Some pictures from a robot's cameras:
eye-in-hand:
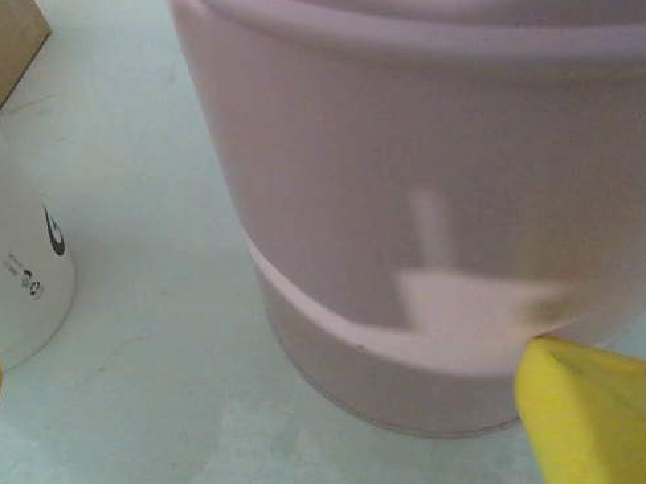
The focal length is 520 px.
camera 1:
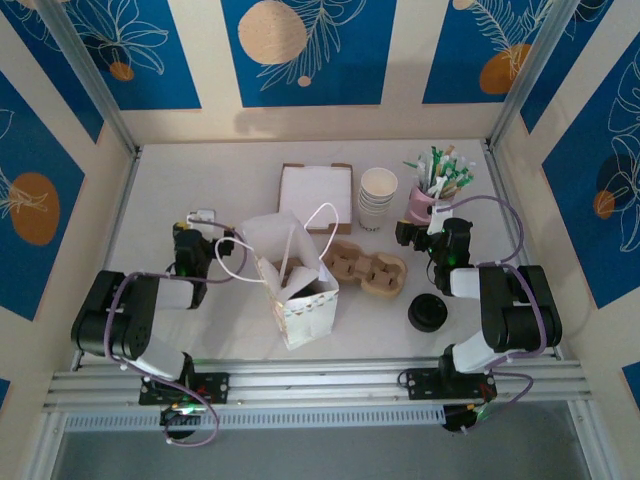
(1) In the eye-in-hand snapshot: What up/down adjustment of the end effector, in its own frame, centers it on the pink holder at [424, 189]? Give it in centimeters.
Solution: 4.6 centimetres up
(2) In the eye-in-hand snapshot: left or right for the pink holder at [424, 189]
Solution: right
